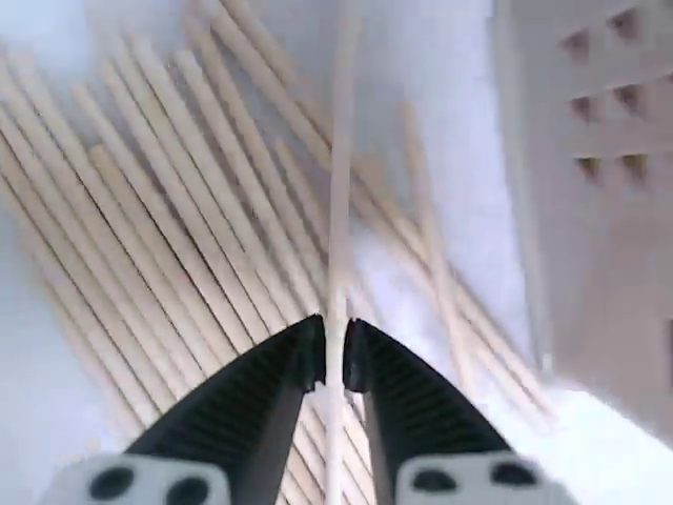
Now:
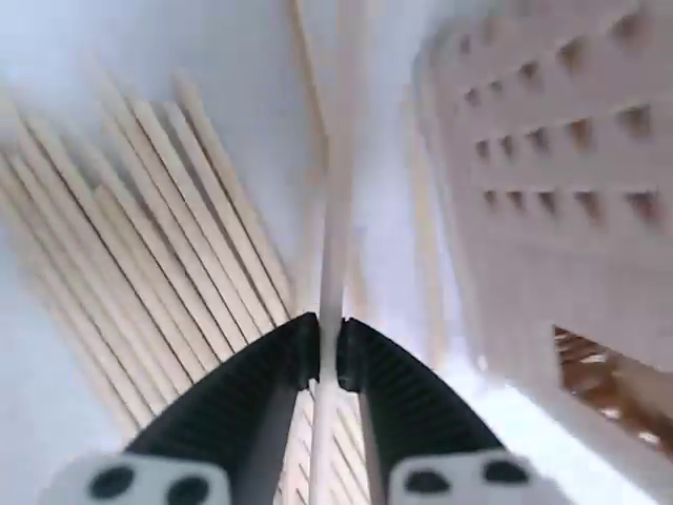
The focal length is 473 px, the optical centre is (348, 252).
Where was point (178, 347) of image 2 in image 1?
[191, 336]
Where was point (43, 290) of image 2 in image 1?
[31, 270]
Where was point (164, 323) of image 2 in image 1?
[174, 308]
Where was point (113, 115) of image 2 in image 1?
[108, 56]
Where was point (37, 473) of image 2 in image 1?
[30, 486]
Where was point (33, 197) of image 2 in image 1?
[15, 157]
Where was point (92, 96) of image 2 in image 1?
[83, 33]
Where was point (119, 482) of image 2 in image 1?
on the gripper
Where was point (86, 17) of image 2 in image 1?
out of view
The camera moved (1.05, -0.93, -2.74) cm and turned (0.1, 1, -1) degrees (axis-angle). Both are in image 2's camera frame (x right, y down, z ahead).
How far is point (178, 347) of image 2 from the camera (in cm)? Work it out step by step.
Match in image 1: (191, 336)
Lens distortion: small
With the camera's turn undone = (191, 336) rotated by (-0.1, -1, 1) degrees = (180, 335)
Disparity in y = 335 - 347 = -12 px
Pixels from centre = 335 - 252 = 83 px
Depth = (focal length × move down - pixels from centre × move ahead) / disparity = (473 × (-0.93) - 83 × (-2.74)) / (-12) = (-439.89 - (-227.42)) / (-12) = -212.47 / (-12) = 17.7 cm
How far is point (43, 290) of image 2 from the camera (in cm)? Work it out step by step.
Match in image 1: (31, 270)
Lens distortion: small
With the camera's turn undone = (31, 270) rotated by (-0.1, -1, 1) degrees = (19, 265)
Disparity in y = 265 - 290 = -25 px
Pixels from centre = 265 - 252 = 13 px
Depth = (focal length × move down - pixels from centre × move ahead) / disparity = (473 × (-0.93) - 13 × (-2.74)) / (-25) = (-439.89 - (-35.62)) / (-25) = -404.27 / (-25) = 16.2 cm
